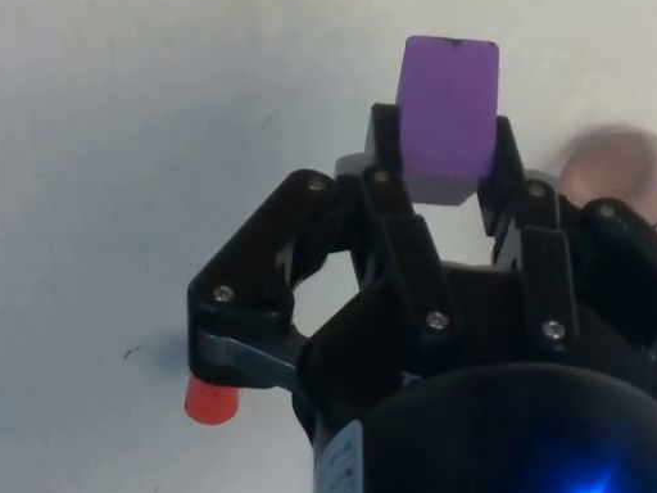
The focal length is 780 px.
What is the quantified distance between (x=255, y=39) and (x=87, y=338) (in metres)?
0.210

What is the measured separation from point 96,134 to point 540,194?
27.3 cm

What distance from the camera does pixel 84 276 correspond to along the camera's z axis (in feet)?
1.444

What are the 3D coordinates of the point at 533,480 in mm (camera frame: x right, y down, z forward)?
(28, 32, 105)

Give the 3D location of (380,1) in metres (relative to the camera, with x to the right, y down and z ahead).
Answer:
(0.024, -0.112, 0.362)

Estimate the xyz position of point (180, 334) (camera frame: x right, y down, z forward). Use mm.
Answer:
(-89, 53, 466)

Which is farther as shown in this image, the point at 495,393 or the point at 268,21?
the point at 268,21

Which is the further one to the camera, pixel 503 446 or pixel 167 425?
pixel 167 425

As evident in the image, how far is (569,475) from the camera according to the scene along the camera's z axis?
0.106m

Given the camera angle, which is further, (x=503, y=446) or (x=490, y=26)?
(x=490, y=26)

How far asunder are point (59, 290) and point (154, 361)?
72 mm

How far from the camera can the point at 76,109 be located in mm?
386

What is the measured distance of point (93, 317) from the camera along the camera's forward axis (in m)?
0.456

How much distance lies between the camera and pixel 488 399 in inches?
4.58

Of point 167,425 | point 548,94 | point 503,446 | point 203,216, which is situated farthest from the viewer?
point 167,425

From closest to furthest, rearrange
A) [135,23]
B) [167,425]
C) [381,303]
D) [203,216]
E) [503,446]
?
[503,446], [381,303], [135,23], [203,216], [167,425]

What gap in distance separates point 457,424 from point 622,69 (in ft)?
1.045

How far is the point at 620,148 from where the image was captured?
394 millimetres

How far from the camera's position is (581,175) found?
0.402 meters

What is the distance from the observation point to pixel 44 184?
407 millimetres

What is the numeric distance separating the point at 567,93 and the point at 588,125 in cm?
2.2

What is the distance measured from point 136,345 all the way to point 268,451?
0.398 ft

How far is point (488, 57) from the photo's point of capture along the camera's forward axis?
215 millimetres
